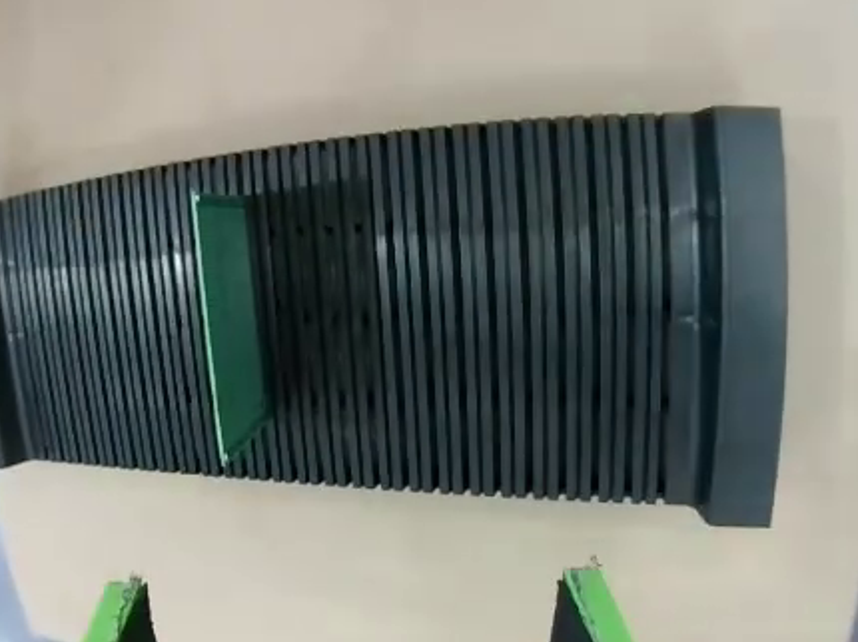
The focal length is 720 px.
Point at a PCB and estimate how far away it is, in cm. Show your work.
Location: (230, 323)
Endpoints: (217, 196), (244, 449)
Span in pixels = √((244 - 217)² + (449 - 196)²) = 254 px
Actual span ≈ 12.6 cm
Depth = focal length · actual span / span in pixels = 720 · 12.6 / 254 = 35.7 cm
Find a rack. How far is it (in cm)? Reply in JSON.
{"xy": [519, 300], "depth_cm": 32.2}
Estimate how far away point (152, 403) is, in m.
0.413
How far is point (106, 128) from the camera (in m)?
0.408
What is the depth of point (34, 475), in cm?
49.9
